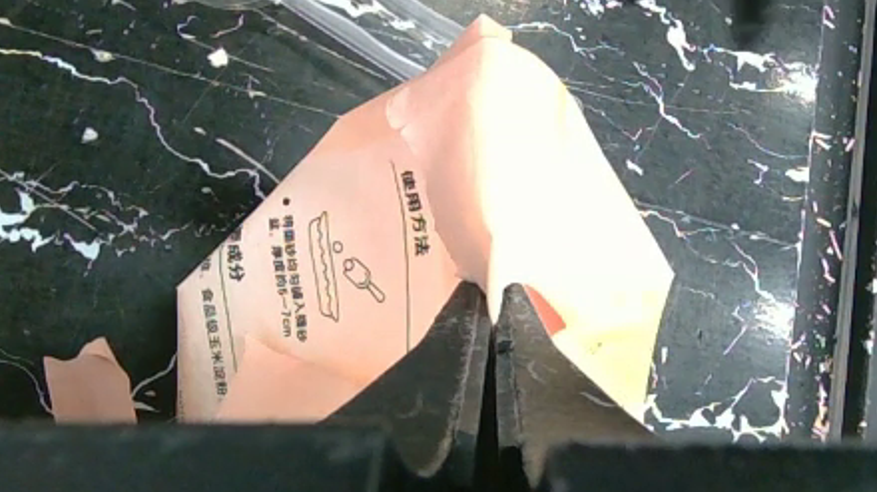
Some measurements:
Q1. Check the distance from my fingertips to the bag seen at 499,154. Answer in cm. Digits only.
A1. 3.1

